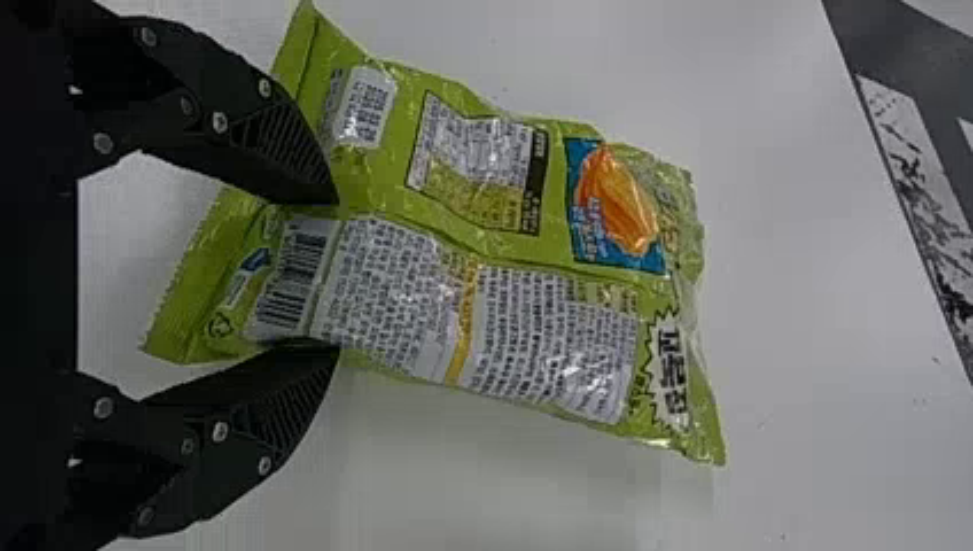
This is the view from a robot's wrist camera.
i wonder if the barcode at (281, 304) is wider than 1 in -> No.
